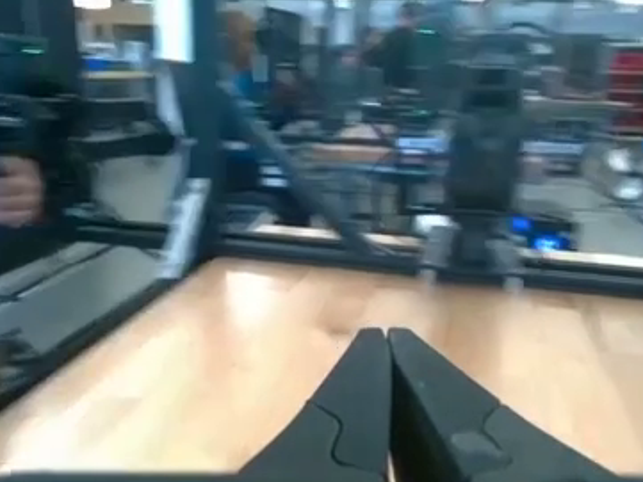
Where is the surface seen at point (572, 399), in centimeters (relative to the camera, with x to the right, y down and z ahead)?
(21.8, 13.8, 49.4)

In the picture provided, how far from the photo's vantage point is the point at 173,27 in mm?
776

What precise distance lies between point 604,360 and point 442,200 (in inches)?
10.61

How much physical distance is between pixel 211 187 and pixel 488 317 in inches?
16.93

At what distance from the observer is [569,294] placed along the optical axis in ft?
2.47

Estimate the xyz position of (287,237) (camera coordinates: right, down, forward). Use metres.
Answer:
(-0.051, -0.004, 0.889)

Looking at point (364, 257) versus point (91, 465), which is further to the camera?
point (364, 257)

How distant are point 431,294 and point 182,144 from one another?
1.331 feet

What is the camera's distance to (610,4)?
3.17 metres

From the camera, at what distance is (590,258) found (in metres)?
0.84

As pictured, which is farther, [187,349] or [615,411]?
[187,349]

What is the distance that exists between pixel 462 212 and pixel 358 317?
20.6 cm

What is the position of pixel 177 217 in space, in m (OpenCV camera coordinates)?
(-0.203, -0.032, 0.822)

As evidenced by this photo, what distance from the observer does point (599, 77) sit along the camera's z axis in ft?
10.64

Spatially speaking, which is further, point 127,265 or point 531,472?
point 127,265

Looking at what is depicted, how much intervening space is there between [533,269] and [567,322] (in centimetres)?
14.8

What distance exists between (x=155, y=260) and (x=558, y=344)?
53.9 centimetres

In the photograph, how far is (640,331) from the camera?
25.31 inches

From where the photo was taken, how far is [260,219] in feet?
2.98

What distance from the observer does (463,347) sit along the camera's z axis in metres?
0.59

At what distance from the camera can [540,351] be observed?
1.914 ft

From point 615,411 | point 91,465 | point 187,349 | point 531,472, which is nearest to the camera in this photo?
point 531,472

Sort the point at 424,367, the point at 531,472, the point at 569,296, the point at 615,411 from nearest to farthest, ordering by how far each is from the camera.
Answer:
the point at 531,472 → the point at 424,367 → the point at 615,411 → the point at 569,296
